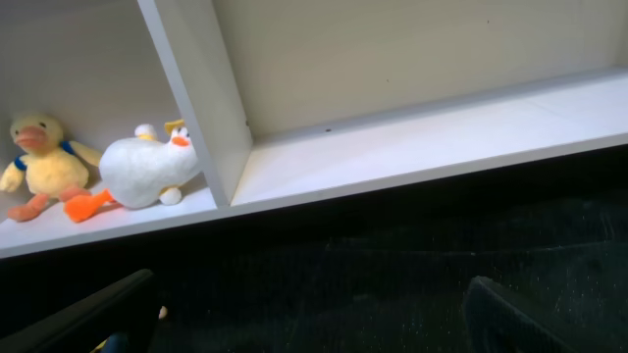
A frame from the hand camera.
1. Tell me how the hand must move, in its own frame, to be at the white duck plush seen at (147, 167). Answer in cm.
17.6 centimetres to the left, 7.3 centimetres down and 22.3 centimetres forward.
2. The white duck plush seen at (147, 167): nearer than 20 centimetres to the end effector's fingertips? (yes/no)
No.
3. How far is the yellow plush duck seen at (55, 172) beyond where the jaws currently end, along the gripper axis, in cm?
28.1 centimetres.
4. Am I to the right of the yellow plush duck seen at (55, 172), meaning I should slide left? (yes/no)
Yes.
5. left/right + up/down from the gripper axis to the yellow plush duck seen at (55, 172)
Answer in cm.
33.1 centimetres to the left and 10.9 centimetres down.
